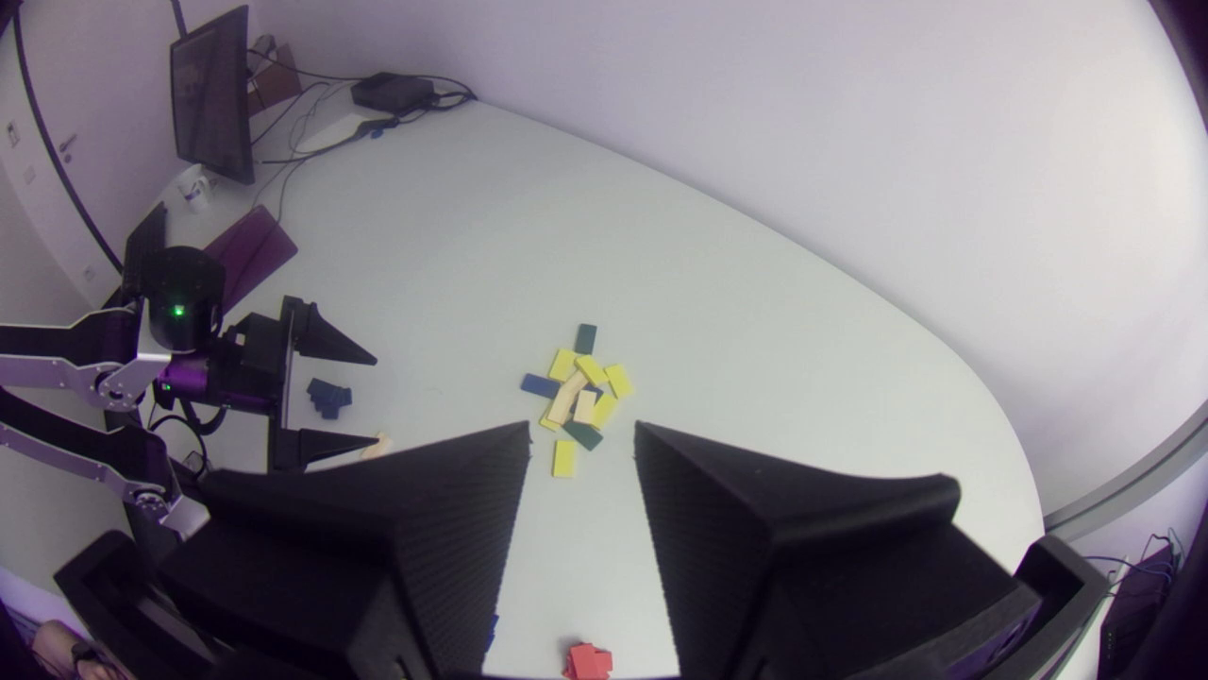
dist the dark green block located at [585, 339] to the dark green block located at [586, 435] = 0.13 metres.
